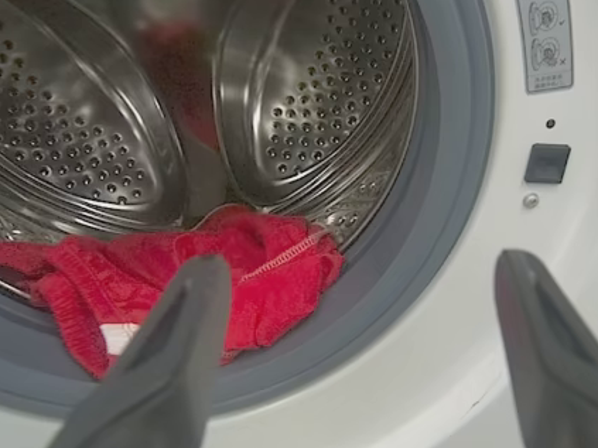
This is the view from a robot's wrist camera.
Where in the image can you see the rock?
Not in view
